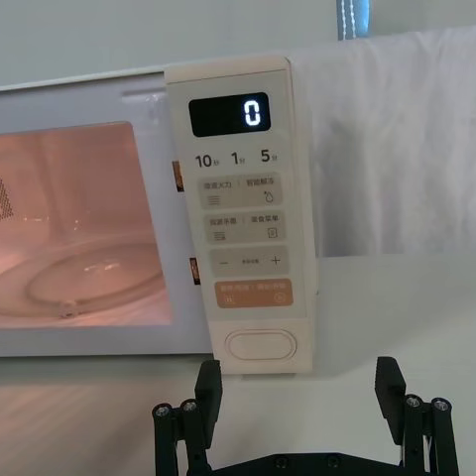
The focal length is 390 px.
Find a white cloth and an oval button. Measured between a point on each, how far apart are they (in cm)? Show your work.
White cloth: pixel (455, 136), depth: about 58.6 cm
Oval button: pixel (266, 344), depth: about 31.2 cm
Gap across the image: about 36.6 cm
Depth gap = 58.6 - 31.2 = 27.4 cm
Straight-line distance = sqrt(gap across the image^2 + depth gap^2) = sqrt(36.6^2 + 27.4^2) = 45.7 cm
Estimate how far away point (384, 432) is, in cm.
27.3
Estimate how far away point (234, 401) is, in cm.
31.6
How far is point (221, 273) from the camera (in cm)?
29.4
